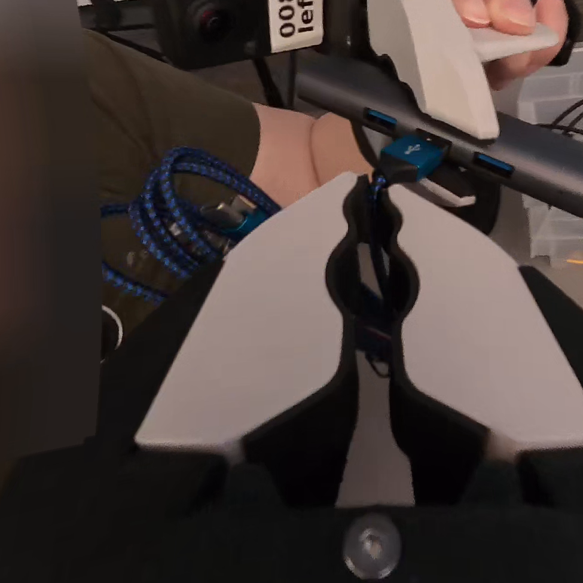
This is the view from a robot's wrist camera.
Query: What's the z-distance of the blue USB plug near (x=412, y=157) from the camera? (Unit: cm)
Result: approx. 13.1cm
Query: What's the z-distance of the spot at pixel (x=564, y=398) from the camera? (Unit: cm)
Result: approx. 6.7cm
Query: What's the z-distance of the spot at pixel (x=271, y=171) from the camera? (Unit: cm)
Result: approx. 42.8cm
